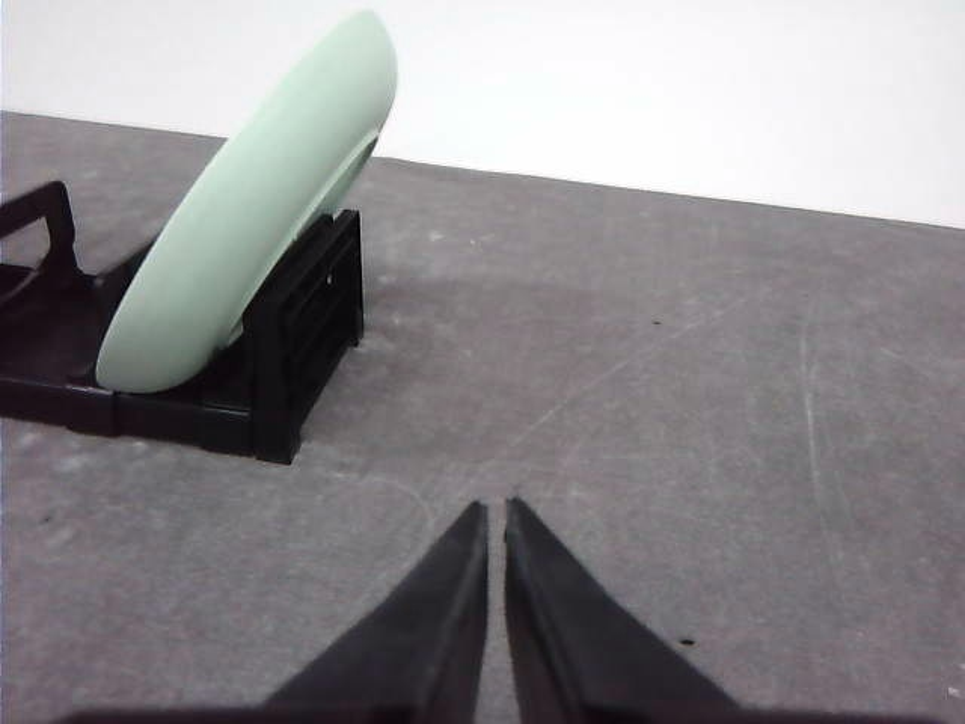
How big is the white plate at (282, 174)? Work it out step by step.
Real size ≈ 17.7 cm
Edge pixels: (108, 388), (390, 42)
Size in pixels = sqrt((390 - 108)^2 + (388 - 42)^2) = 446 px
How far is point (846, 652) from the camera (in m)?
0.249
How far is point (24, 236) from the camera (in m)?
0.485
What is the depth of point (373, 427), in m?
0.337
